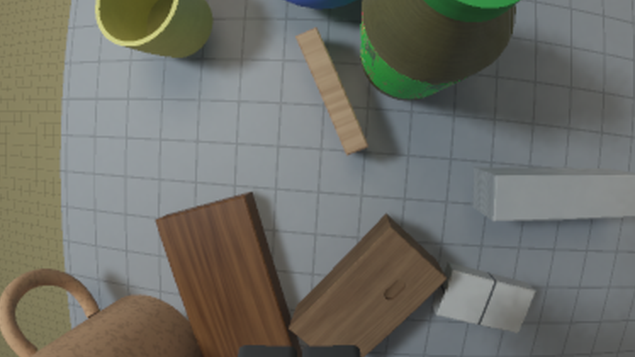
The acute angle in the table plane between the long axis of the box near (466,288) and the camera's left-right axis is 15 degrees.
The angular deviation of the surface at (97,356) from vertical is 1 degree.
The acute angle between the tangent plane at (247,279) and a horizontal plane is 0 degrees.
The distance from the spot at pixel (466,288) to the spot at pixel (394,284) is 4 centimetres.
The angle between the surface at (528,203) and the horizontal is 0 degrees.
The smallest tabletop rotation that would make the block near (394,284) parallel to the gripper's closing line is 49 degrees.
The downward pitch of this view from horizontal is 82 degrees.
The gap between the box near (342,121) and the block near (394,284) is 4 centimetres.
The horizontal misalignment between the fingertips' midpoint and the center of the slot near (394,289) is 4 centimetres.
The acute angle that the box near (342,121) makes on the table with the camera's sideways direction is 67 degrees.
